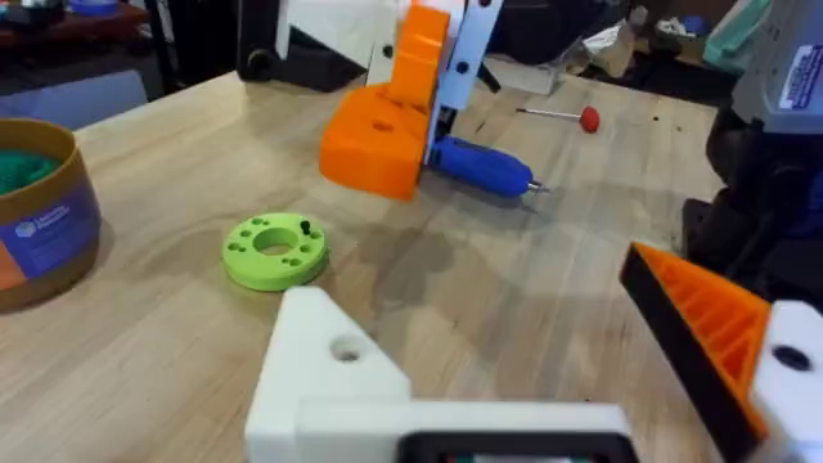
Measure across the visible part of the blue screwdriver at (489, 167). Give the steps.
Real size ≈ 4.9 cm
Edge pixels: (481, 190), (497, 149)
Apparent size = √((497 - 481)² + (190 - 149)²) = 44 px
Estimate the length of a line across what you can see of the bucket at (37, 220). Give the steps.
Real size ≈ 14.1 cm
Edge pixels: (50, 124), (50, 296)
Apparent size = 296 - 124 = 172 px
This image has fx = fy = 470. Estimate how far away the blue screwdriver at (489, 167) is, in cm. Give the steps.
Depth = focal length · real size / apparent size = 470 · 4.9 / 44 = 52.3 cm
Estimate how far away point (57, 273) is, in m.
0.355
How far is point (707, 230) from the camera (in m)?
0.437
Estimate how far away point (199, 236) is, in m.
0.439
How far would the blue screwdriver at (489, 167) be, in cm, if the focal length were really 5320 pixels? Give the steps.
Depth = focal length · real size / apparent size = 5320 · 4.9 / 44 = 592.5 cm
